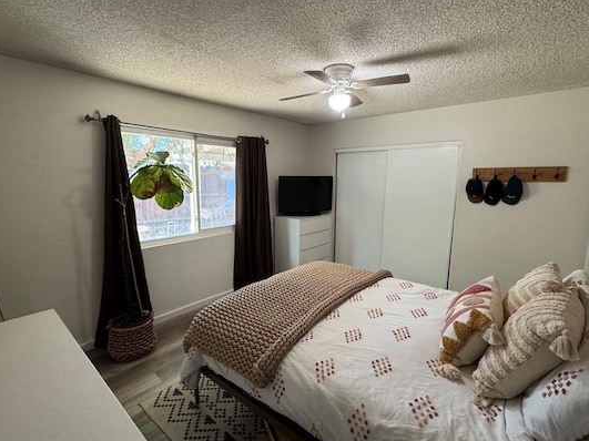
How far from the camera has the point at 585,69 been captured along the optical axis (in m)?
2.08

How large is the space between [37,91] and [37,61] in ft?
0.66

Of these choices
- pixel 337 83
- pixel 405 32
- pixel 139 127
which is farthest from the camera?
pixel 139 127

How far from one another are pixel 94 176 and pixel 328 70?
2.08 metres

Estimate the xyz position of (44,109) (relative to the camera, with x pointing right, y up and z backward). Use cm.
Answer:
(-183, 82, -210)

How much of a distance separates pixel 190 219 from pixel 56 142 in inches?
52.2

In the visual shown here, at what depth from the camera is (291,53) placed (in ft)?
6.06

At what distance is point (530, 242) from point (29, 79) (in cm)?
450

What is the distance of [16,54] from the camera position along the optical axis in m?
1.90

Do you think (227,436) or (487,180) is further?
(487,180)

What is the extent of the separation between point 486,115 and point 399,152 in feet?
3.13

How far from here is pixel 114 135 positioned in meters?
2.35

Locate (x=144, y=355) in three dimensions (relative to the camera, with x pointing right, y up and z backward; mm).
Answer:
(-1256, -1130, -2396)

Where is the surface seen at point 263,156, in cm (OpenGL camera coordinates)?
(-39, 81, -359)

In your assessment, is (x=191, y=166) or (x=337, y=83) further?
(x=191, y=166)

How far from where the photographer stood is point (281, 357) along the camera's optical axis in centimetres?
141

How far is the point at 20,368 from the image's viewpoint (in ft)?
3.58

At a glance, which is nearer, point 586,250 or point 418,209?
point 586,250

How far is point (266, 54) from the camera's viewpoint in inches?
73.6

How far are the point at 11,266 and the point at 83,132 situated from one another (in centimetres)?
112

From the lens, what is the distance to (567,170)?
104 inches

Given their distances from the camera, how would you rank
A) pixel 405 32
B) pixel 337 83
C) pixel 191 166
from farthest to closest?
1. pixel 191 166
2. pixel 337 83
3. pixel 405 32

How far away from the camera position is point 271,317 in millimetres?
1694
